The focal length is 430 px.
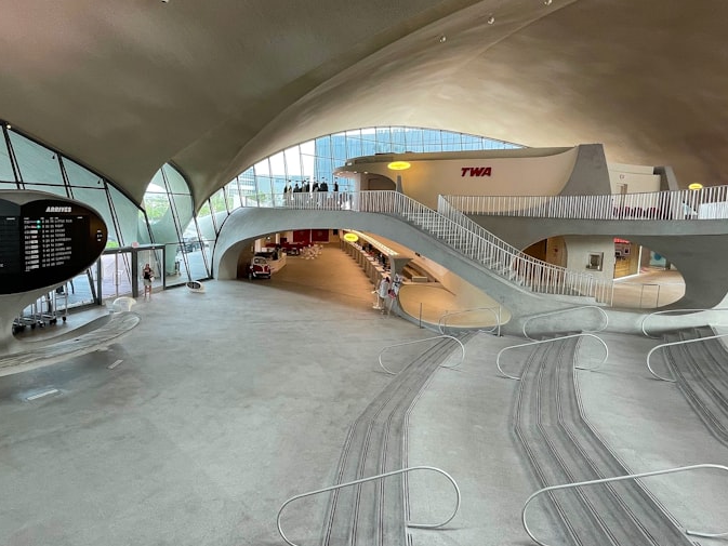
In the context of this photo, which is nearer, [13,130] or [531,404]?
[531,404]

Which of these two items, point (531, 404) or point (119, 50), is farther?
point (119, 50)

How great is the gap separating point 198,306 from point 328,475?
10737 mm

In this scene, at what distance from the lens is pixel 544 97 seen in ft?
75.5

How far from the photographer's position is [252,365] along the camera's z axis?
29.3 feet

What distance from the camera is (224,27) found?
9468 millimetres

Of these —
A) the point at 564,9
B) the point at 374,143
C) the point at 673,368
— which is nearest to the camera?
the point at 673,368

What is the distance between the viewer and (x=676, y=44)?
54.4 feet

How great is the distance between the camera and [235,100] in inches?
497

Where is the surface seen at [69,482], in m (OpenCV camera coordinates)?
(-3.43, 2.43, 4.76)

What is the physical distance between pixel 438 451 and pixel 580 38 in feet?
57.8

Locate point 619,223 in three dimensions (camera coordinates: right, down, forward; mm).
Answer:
(7906, -1601, 14236)

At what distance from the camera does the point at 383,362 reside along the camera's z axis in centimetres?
973

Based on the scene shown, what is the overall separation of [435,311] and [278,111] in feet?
30.8

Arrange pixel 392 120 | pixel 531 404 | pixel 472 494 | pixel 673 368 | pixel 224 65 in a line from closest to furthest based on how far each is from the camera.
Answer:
pixel 472 494 < pixel 531 404 < pixel 673 368 < pixel 224 65 < pixel 392 120

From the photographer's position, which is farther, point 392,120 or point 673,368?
point 392,120

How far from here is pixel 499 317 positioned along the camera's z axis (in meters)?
13.3

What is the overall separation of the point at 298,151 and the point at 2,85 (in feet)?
103

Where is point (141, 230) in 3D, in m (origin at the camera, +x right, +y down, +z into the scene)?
(-9.75, -1.85, 17.72)

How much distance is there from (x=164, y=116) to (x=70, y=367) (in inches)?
325

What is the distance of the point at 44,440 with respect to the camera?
18.6 feet

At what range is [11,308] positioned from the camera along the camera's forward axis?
26.1ft

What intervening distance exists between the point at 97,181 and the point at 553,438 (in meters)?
17.1
